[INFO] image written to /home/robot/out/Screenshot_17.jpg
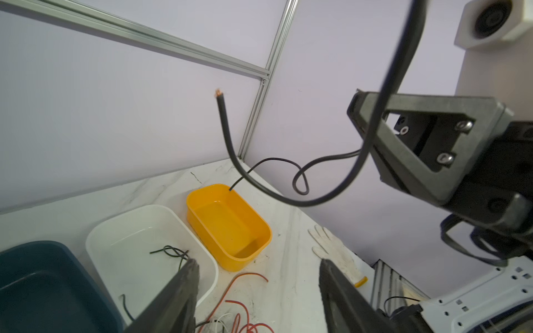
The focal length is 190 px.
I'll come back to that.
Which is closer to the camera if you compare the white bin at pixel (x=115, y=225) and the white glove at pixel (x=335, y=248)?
The closer one is the white bin.

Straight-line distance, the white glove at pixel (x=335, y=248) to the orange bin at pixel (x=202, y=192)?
The distance is about 0.488 metres.

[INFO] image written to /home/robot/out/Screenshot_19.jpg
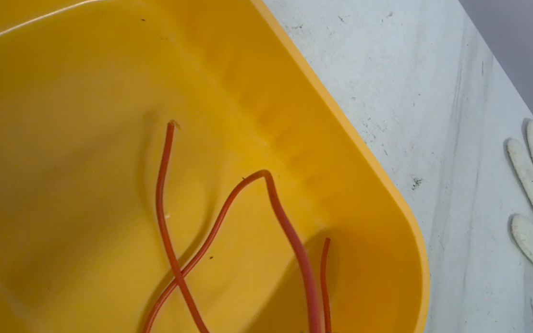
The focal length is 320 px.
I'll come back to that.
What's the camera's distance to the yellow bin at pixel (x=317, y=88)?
Somewhere near 0.153 metres.

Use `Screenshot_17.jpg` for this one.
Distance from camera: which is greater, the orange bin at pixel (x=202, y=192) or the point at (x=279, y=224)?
Probably the point at (x=279, y=224).

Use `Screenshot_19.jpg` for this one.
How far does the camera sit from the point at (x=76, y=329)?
0.161 metres, roughly.

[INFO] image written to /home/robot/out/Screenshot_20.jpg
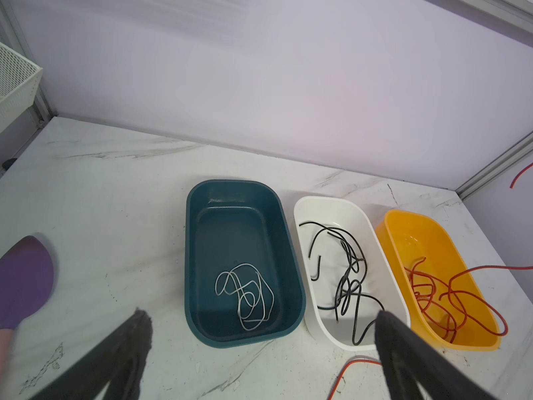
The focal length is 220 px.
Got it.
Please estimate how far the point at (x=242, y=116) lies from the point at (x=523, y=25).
They're about 0.532 metres apart.

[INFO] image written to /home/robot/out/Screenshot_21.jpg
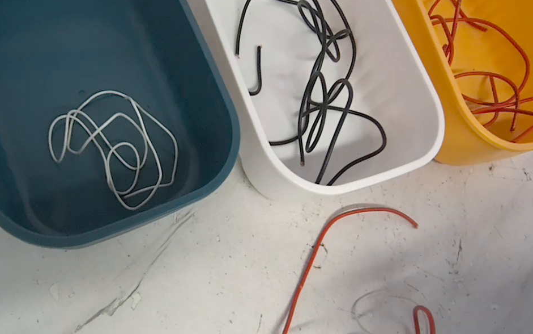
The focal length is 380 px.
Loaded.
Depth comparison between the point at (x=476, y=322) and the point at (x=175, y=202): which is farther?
Probably the point at (x=476, y=322).

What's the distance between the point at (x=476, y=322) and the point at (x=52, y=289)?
roughly 0.351 metres

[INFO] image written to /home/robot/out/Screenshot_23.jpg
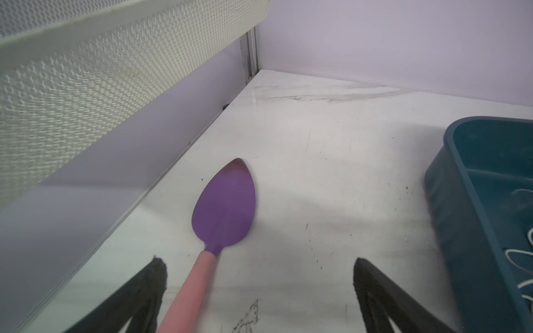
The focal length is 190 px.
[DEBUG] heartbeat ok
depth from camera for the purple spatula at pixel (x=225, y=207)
It's 0.216 metres away.

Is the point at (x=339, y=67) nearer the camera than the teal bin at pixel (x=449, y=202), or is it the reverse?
The teal bin at pixel (x=449, y=202) is closer to the camera.

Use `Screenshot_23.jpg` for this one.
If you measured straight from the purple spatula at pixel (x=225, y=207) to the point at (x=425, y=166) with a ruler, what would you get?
My estimate is 0.249 metres.

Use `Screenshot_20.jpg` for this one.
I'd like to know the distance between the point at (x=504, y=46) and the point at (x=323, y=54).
0.356 metres

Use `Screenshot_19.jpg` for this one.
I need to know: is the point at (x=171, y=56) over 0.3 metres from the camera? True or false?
false

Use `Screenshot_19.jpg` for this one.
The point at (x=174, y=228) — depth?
The point at (x=174, y=228) sits about 0.182 metres away.

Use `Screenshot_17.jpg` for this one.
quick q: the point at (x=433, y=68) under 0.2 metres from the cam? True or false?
false

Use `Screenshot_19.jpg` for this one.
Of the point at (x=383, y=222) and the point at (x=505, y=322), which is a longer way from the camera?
The point at (x=505, y=322) lies farther out.

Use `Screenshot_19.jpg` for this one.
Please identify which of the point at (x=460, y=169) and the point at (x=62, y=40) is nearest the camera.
Closer: the point at (x=62, y=40)

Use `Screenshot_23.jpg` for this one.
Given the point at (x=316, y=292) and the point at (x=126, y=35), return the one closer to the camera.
Should be the point at (x=126, y=35).

